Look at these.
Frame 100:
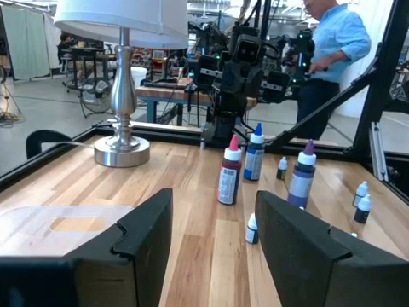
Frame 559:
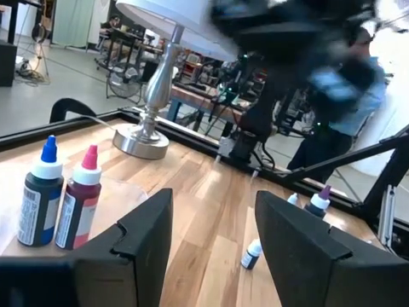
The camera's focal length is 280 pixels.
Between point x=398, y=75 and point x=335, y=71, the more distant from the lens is point x=398, y=75.
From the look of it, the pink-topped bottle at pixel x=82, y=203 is 27.3 centimeters from the camera.
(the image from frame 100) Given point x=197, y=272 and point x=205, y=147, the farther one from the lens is point x=205, y=147.
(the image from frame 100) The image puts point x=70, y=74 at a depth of 505.3 centimeters.
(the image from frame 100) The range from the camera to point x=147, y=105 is 174.6 centimeters.
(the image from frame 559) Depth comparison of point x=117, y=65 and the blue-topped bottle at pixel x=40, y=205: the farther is point x=117, y=65.
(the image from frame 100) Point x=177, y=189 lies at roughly 52.5 centimeters from the camera.
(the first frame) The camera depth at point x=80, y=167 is 57.3 centimeters.
